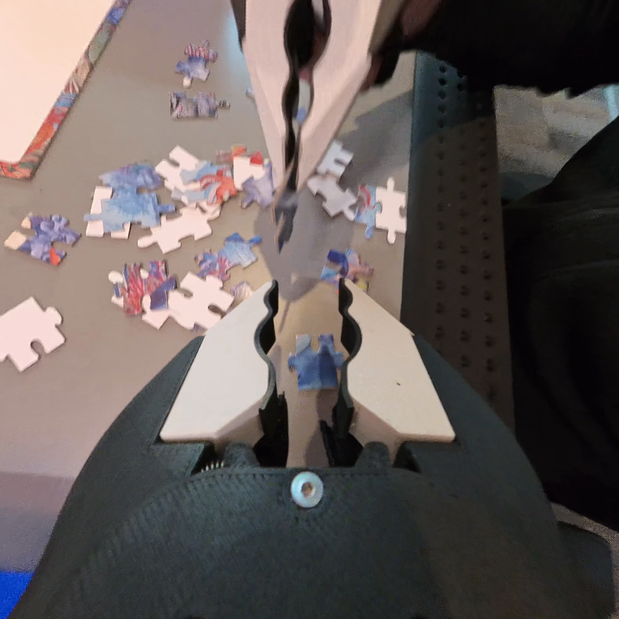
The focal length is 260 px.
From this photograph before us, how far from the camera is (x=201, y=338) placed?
9.3 cm

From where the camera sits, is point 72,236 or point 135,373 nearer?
point 135,373

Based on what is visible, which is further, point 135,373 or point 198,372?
point 135,373

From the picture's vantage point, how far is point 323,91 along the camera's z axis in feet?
0.392

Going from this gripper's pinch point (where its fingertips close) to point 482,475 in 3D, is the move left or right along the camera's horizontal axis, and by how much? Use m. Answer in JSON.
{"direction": "right", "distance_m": 0.037}

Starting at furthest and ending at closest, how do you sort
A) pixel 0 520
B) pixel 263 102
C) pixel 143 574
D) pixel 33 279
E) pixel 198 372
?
pixel 33 279
pixel 0 520
pixel 263 102
pixel 198 372
pixel 143 574

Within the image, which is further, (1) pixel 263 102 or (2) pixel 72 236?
(2) pixel 72 236

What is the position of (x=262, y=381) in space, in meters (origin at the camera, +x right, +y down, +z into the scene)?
(-0.014, 0.021, 0.076)

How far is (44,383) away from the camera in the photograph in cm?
19.5

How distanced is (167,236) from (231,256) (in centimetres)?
6.0

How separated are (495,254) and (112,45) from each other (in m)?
0.464

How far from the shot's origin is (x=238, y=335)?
0.093 meters

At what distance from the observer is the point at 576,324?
197mm

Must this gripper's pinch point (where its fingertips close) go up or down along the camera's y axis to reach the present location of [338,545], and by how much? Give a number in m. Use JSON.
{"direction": "down", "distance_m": 0.054}

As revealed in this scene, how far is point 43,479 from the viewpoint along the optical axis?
18.1cm

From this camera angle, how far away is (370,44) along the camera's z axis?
11.3 centimetres

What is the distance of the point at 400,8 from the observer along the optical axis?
0.110 metres

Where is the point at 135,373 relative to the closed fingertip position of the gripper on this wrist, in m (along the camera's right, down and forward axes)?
(-0.137, 0.066, 0.054)

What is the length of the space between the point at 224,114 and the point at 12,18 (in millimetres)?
244

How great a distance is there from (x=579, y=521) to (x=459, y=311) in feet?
2.224

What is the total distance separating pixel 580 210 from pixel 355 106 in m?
0.250

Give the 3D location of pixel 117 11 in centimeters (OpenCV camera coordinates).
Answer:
(-22.0, -34.2, 29.8)

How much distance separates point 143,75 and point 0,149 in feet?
0.505

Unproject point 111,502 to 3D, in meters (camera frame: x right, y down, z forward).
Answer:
(-0.039, 0.038, 0.051)

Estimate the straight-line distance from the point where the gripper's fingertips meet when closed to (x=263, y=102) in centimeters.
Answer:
9.1

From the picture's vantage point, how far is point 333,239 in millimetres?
258

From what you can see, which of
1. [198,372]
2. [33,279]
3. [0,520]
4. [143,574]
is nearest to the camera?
[143,574]
